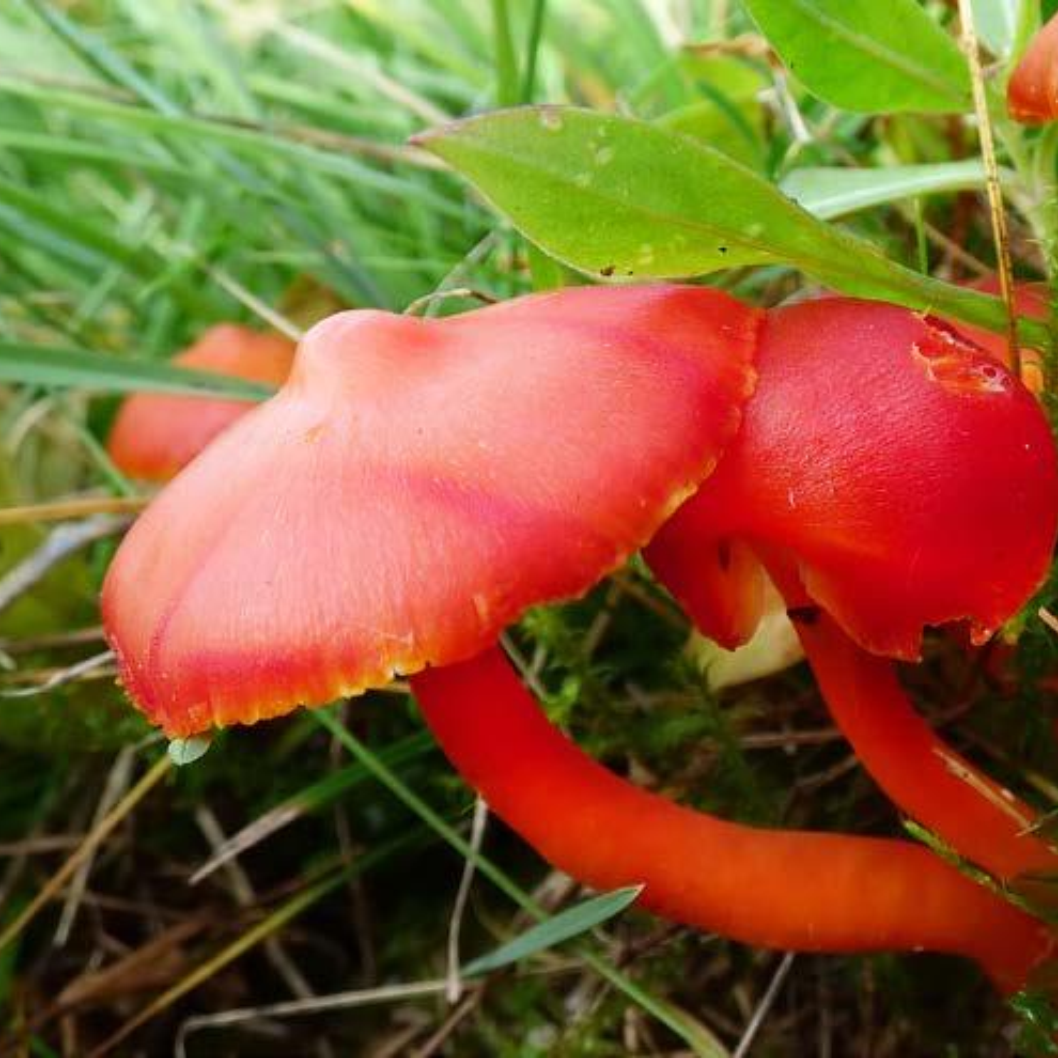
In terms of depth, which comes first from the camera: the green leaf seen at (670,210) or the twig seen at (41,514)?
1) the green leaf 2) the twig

1

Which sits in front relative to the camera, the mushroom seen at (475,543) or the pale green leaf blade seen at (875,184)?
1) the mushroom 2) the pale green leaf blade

1

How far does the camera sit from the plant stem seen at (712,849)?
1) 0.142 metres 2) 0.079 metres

1

